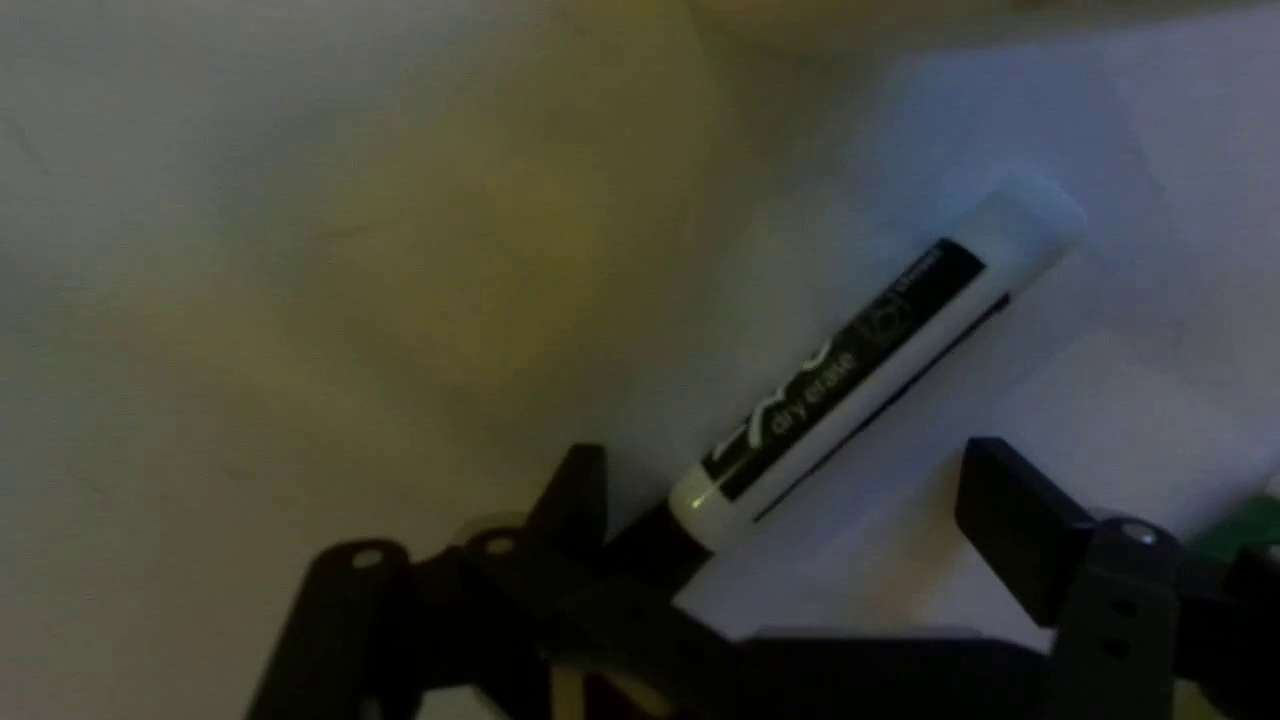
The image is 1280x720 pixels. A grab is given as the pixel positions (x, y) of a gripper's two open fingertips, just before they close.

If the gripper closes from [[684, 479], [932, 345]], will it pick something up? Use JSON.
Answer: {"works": false, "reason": "too_narrow"}

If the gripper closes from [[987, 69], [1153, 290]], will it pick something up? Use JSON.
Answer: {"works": false, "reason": "misses"}

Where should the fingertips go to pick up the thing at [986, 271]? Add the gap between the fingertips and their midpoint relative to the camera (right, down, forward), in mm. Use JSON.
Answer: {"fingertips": [[743, 344], [870, 476]], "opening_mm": 41, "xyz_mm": [34, 10, 152]}

